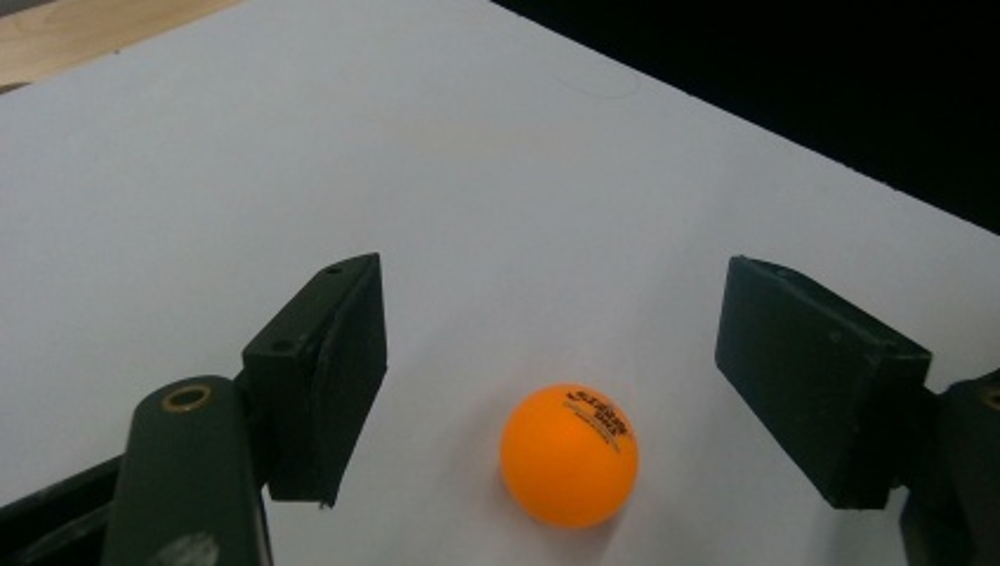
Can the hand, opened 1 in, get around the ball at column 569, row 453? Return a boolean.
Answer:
False
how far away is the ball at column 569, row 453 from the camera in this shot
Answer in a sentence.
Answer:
Relative to the camera, the ball at column 569, row 453 sits at a depth of 5.2 in.
